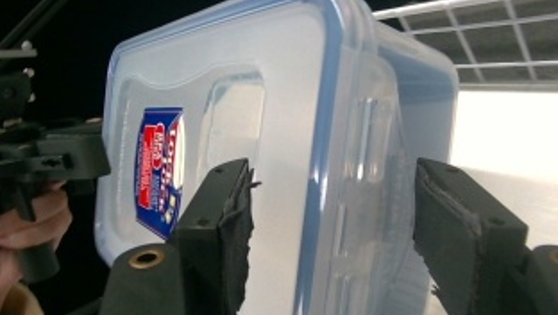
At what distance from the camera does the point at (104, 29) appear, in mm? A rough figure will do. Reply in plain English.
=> Depth: 1064 millimeters.
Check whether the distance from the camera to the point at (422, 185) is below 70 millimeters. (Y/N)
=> N
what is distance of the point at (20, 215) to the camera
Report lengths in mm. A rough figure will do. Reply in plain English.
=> Its depth is about 256 millimeters.
